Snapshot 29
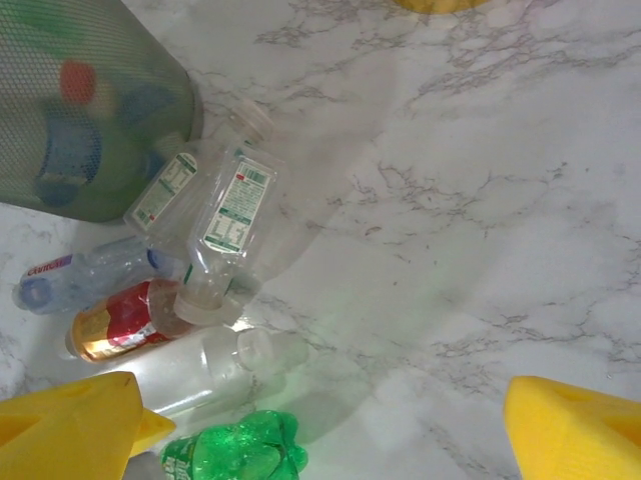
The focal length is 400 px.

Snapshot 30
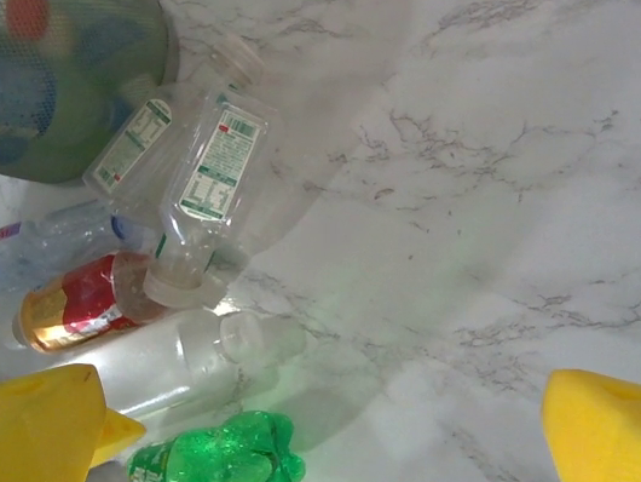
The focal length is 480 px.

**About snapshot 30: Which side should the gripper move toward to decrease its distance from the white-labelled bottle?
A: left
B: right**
A: left

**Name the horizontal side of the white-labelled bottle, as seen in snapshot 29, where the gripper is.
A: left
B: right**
B: right

